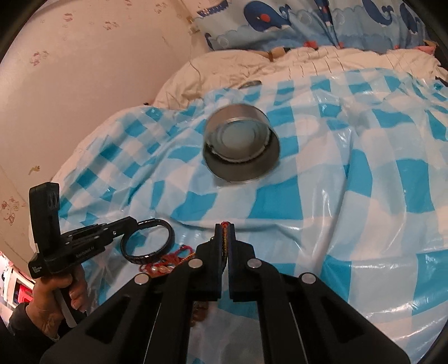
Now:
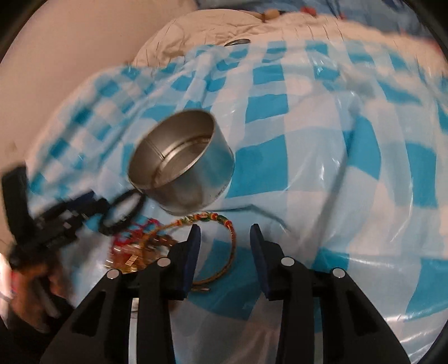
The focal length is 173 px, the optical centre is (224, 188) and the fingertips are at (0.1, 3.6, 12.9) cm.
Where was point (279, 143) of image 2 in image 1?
[292, 182]
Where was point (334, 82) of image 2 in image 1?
[337, 117]
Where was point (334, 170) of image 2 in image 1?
[336, 198]
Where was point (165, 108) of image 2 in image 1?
[191, 150]
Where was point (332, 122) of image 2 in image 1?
[334, 158]
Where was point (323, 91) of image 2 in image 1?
[327, 130]
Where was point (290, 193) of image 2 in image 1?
[304, 219]
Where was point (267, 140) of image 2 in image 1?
[283, 181]
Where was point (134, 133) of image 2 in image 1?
[163, 172]
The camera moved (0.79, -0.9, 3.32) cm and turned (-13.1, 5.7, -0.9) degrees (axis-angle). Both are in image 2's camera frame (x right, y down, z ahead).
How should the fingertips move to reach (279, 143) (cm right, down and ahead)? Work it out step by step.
In image 1: (292, 182)
Lens distortion: small
Without the rotation = (292, 182) rotated by (13.1, -5.7, 0.9) degrees = (275, 143)
Shift in x = 275 - 279 = -4 px, too small to triangulate
Depth ~ 14.2 cm
Right of the camera ~ 4.7 cm
Down from the camera ~ -3.9 cm
From the fingertips = (right, down, depth) - fingertips = (4.7, -3.9, 14.2) - (0.1, 3.6, 12.9) = (4.6, -7.5, 1.3) cm
Would the fingertips close on that exact spot? no
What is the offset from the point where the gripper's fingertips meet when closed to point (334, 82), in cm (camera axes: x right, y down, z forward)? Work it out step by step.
In image 1: (337, 117)
Lens distortion: too large to triangulate
Depth ~ 18.4 cm
Right of the camera ~ 16.6 cm
Down from the camera ~ -16.0 cm
From the fingertips = (right, down, depth) - fingertips = (16.6, -16.0, 18.4) - (0.1, 3.6, 12.9) = (16.5, -19.6, 5.5) cm
Would the fingertips close on that exact spot? no
